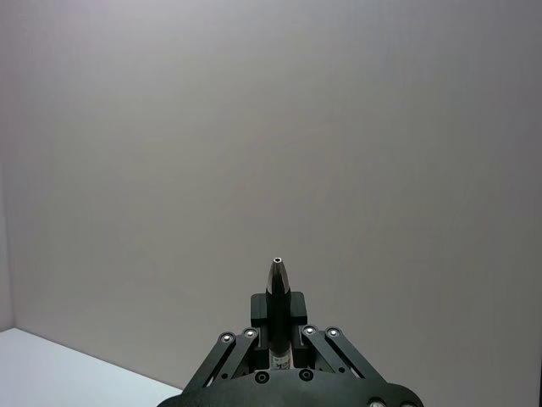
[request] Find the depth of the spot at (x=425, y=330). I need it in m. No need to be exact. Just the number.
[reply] 0.36
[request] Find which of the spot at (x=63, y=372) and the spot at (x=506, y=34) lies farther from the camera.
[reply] spot at (x=63, y=372)
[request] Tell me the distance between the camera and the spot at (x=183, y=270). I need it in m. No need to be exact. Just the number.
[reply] 0.52
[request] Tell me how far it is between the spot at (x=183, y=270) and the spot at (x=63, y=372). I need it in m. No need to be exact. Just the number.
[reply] 0.30
